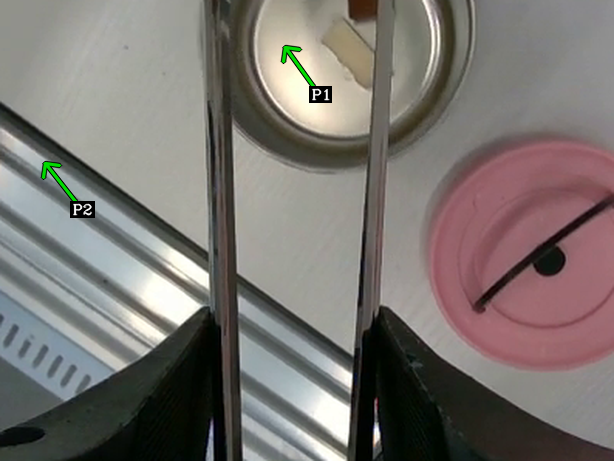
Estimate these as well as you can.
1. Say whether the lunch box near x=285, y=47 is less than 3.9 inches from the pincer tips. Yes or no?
no
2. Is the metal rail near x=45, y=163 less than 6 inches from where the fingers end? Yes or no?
no
